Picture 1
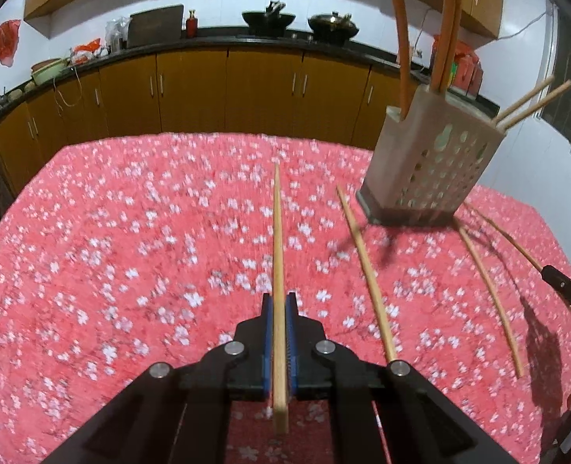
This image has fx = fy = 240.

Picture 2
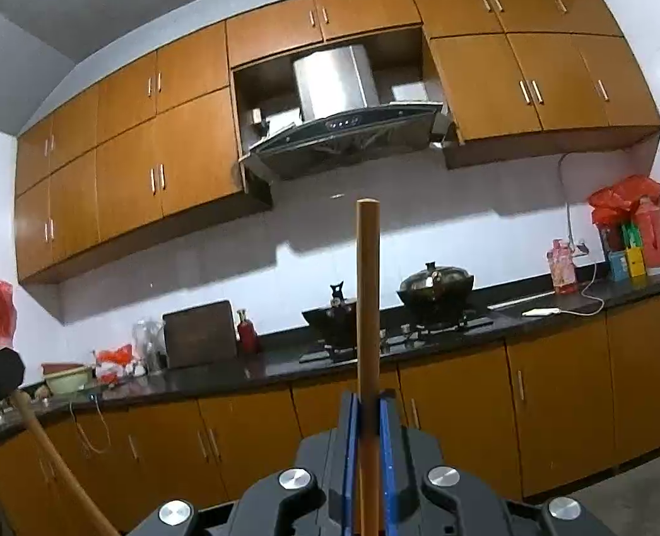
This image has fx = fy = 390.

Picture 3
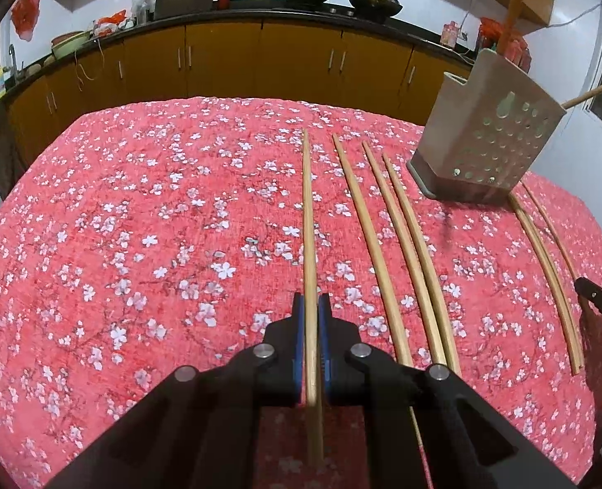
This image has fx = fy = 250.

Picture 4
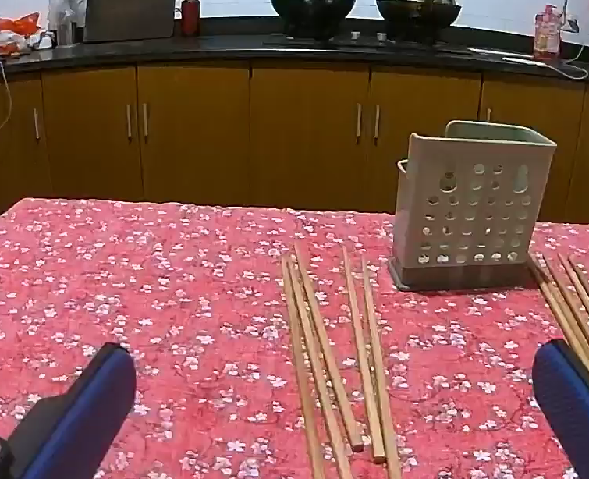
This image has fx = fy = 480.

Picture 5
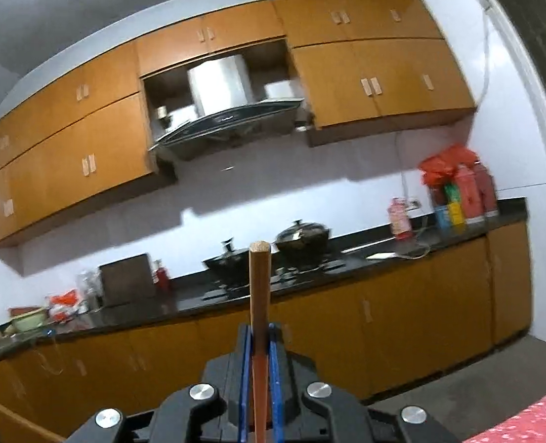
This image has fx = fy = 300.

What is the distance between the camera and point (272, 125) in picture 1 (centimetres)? approx. 127.8 cm
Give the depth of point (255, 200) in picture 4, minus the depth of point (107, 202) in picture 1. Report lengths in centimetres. 142.7 cm
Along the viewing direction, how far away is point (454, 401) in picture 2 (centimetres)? approx. 121.5 cm
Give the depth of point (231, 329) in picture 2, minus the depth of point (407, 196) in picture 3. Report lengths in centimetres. 170.2 cm
